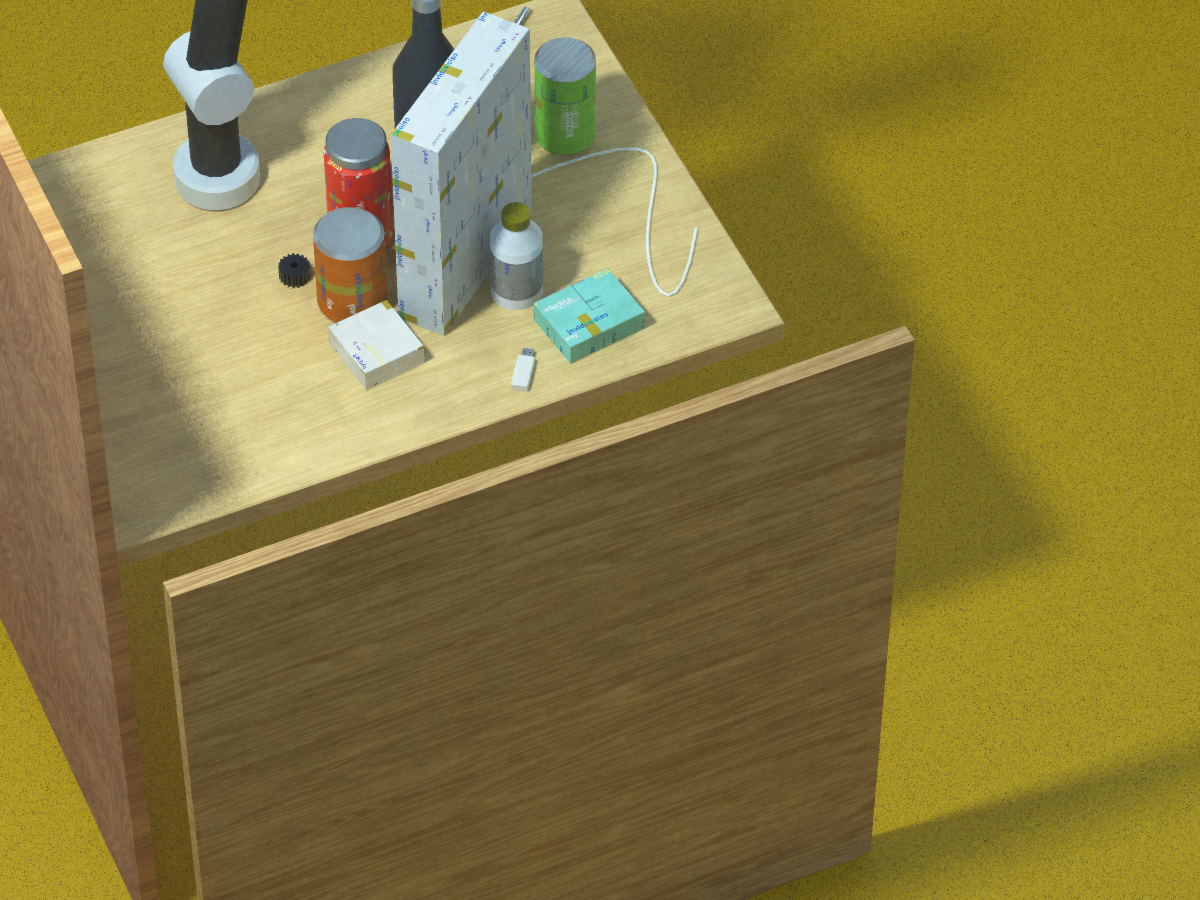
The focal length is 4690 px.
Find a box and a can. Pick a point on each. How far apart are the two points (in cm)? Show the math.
Box: at (589, 315), depth ≈ 489.8 cm
Can: at (565, 96), depth ≈ 500.5 cm
Offset in the image plane ≈ 23.8 cm
Depth offset = 500.5 - 489.8 = 10.7 cm
Distance = √(offset in the image plane² + depth offset²) = √(23.8² + 10.7²) = 26.1 cm
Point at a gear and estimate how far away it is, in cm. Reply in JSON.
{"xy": [294, 270], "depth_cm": 494.9}
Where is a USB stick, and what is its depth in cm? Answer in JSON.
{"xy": [523, 370], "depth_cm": 487.4}
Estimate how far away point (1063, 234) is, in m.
5.886
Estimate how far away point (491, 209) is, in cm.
490.5
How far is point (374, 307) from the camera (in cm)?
490.3
